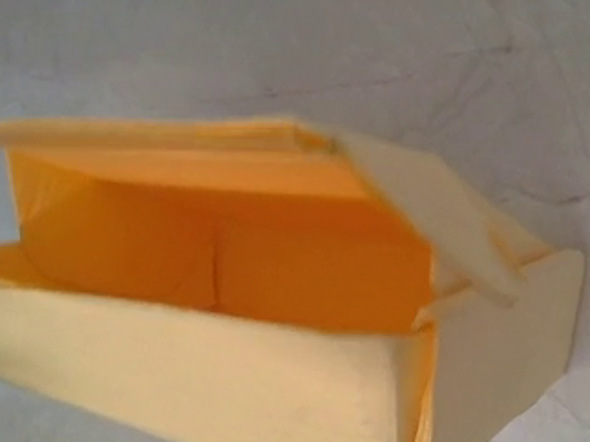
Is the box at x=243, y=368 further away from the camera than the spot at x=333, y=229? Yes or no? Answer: no
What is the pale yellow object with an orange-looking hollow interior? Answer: an open box
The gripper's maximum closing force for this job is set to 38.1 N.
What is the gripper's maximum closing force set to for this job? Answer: 38.1 N
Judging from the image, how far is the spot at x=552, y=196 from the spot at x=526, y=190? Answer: approximately 0.9 centimeters
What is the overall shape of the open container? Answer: rectangular, box-like
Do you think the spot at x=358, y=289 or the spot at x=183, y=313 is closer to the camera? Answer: the spot at x=183, y=313
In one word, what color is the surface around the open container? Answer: grey
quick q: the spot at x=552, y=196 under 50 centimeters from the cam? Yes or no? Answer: yes
